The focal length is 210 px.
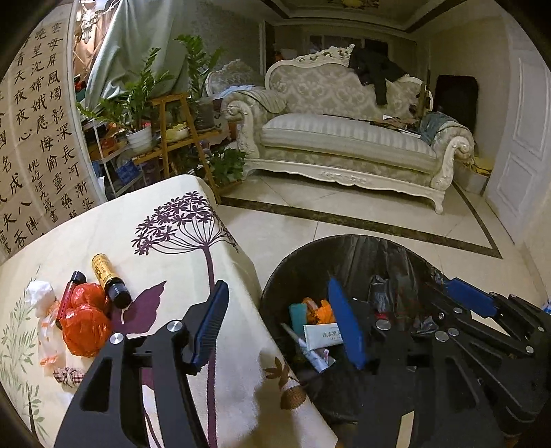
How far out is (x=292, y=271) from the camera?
0.29m

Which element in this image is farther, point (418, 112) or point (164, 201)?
point (418, 112)

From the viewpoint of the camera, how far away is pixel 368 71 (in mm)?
1329

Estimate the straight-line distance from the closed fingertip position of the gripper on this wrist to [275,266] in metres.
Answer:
0.87

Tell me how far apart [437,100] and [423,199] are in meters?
2.74

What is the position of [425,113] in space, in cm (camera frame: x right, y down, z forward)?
(124.3, -100.1, 125.4)

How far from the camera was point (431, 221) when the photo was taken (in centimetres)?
122.5

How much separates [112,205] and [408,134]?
5.233ft

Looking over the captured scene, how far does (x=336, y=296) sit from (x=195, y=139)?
1.21 meters

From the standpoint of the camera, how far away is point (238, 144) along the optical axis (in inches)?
57.99

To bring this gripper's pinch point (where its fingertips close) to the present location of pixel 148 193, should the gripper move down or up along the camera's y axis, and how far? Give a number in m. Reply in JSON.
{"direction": "up", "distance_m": 0.099}

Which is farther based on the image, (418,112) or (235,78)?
(235,78)

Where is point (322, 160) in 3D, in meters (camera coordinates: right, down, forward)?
(0.303, -0.492, 1.377)

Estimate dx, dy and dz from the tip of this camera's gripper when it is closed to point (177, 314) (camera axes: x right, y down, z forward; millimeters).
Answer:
(-80, 31, 15)

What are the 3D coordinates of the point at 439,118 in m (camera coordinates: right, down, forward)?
(1.217, -0.858, 1.072)

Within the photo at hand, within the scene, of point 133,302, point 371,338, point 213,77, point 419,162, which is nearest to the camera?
point 371,338

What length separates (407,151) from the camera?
1.11 meters

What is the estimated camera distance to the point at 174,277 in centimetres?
17.3

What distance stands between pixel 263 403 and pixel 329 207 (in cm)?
131.0

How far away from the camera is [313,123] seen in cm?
127.7

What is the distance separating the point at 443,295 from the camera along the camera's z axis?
0.11m

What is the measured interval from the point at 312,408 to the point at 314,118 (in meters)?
1.58

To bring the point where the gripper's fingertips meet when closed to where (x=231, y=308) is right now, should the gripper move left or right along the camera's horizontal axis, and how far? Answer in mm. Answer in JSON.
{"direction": "left", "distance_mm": 36}

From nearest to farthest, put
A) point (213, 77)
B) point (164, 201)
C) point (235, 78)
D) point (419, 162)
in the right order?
point (164, 201), point (419, 162), point (213, 77), point (235, 78)

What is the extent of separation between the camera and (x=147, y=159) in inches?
36.06

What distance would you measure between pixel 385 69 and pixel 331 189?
1.31 metres

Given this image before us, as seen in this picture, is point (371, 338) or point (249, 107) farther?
point (249, 107)
